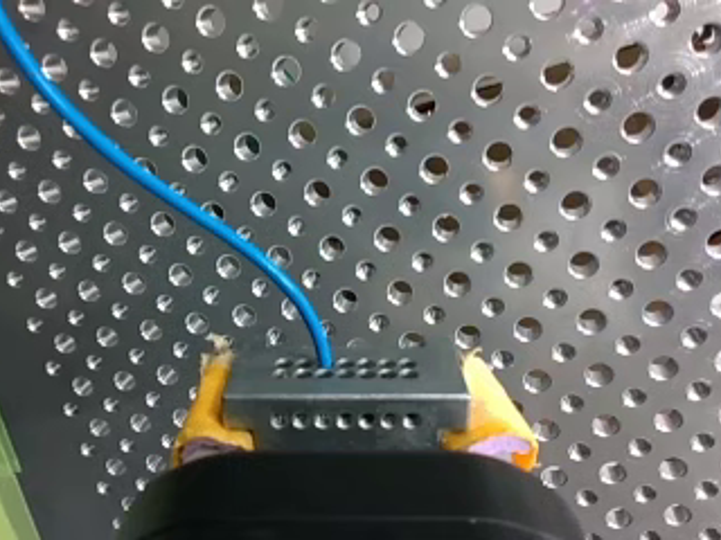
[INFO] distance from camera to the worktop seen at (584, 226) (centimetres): 21.8
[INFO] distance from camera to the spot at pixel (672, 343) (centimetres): 22.6
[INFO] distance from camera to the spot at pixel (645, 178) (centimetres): 21.0
